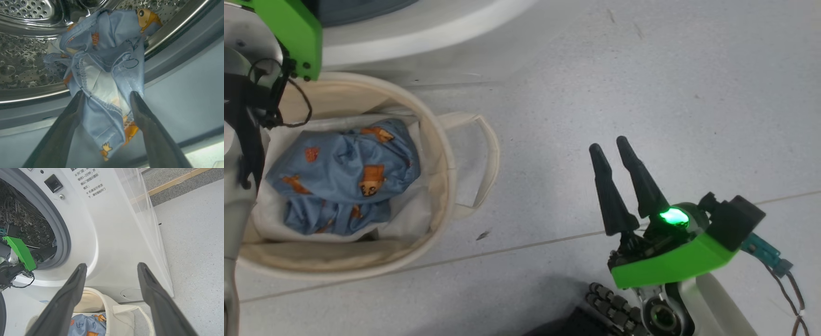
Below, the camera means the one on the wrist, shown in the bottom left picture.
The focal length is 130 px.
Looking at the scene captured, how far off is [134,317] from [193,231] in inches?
18.24

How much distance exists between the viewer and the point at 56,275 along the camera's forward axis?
432 millimetres

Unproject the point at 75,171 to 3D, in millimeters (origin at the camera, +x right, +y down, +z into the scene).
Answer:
(-49, -106, 162)

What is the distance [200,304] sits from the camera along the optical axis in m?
0.406

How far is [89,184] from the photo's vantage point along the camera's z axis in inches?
6.77

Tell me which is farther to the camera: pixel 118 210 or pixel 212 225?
pixel 212 225

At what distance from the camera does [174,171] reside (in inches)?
30.10

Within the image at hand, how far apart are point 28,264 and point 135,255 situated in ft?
0.797

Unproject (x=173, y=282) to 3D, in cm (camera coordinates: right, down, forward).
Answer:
(23.5, 11.6, 48.9)

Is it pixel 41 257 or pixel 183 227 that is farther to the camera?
pixel 183 227

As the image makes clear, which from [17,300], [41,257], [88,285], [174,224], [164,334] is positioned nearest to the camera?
[164,334]

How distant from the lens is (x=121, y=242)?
25.3 cm

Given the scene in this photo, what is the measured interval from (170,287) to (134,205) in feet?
0.963

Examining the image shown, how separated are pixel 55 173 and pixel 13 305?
123.4 centimetres

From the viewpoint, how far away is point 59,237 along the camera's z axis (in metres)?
0.282

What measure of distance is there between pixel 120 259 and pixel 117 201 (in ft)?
0.462

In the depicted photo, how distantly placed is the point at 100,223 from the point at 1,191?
55.4 cm

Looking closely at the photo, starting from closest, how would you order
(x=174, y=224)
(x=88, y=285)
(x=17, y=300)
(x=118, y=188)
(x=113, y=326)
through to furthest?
(x=118, y=188)
(x=113, y=326)
(x=88, y=285)
(x=174, y=224)
(x=17, y=300)

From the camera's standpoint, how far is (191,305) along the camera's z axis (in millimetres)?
414

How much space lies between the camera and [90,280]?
15.32 inches

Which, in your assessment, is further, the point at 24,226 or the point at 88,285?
the point at 24,226

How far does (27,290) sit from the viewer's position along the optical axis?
0.535 metres

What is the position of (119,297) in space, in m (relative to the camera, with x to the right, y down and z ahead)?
(0.026, 0.165, 0.465)
